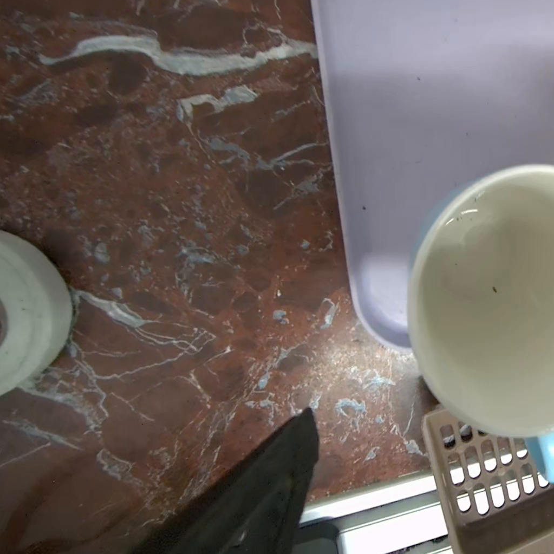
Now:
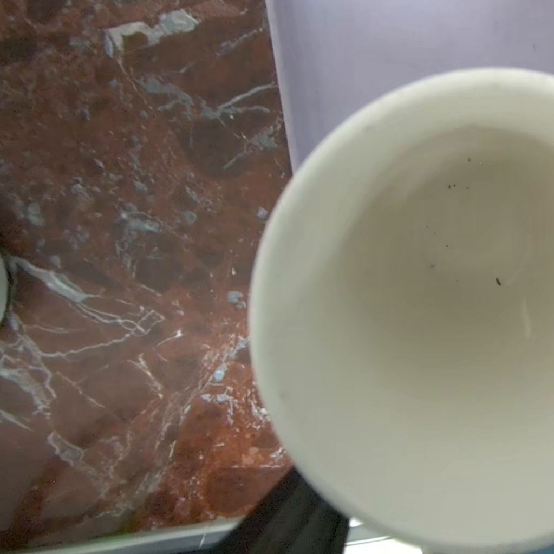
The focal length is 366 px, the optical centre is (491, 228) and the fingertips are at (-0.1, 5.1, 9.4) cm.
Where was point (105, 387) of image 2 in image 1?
[156, 402]
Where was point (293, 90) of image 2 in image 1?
[341, 148]
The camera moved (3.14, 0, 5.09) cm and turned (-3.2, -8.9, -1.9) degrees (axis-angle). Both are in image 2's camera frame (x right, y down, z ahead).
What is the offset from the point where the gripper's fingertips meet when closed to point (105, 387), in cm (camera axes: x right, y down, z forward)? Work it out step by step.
In image 1: (156, 402)
Lens distortion: small
Without the rotation = (156, 402) rotated by (3.2, 8.9, 1.9) degrees = (250, 351)
Shift in x = 250 - 105 = 145 px
Pixels from centre = 250 - 491 = -241 px
Depth = (focal length * move right - pixels from centre * move ahead) / shift = (366 * 3.14 - (-241) * 5.09) / 145 = (1149.24 - (-1226.69)) / 145 = 2375.93 / 145 = 16.4 cm
Right of the camera: about -17.4 cm
Down from the camera: about 6.7 cm
From the fingertips = (right, down, depth) - fingertips = (-17.4, 6.7, 16.4) - (-0.1, 5.1, 9.4) = (-17.3, 1.6, 7.0) cm
Would the fingertips close on that exact spot? no
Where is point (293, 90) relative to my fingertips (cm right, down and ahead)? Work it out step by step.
In image 1: (341, 148)
Lens distortion: small
Without the rotation = (341, 148) rotated by (3.2, 8.9, 1.9) degrees = (405, 127)
Shift in x = 405 - 293 = 112 px
Pixels from centre = 405 - 491 = -86 px
Depth = (focal length * move right - pixels from centre * move ahead) / shift = (366 * 3.14 - (-86) * 5.09) / 112 = (1149.24 - (-437.74)) / 112 = 1586.98 / 112 = 14.2 cm
Right of the camera: about -7.7 cm
Down from the camera: about -5.0 cm
From the fingertips = (right, down, depth) - fingertips = (-7.7, -5.0, 14.2) - (-0.1, 5.1, 9.4) = (-7.6, -10.1, 4.8) cm
Would the fingertips close on that exact spot? no
